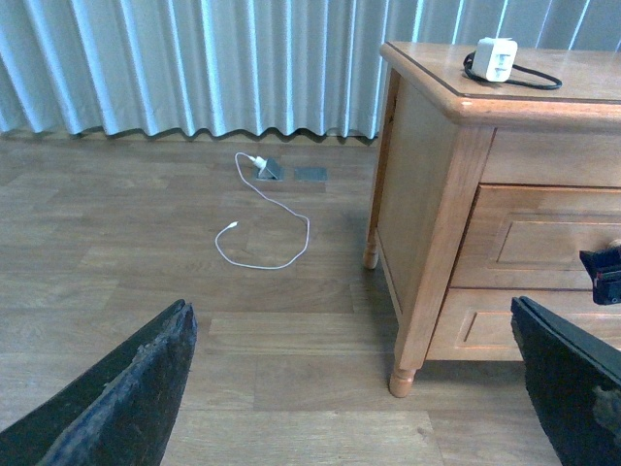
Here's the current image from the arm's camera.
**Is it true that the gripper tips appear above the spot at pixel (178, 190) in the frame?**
no

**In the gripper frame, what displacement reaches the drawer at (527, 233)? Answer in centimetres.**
right 25.4 / down 16.2 / forward 32.9

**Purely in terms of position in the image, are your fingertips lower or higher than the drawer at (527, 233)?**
lower

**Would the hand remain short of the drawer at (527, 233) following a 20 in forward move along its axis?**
no

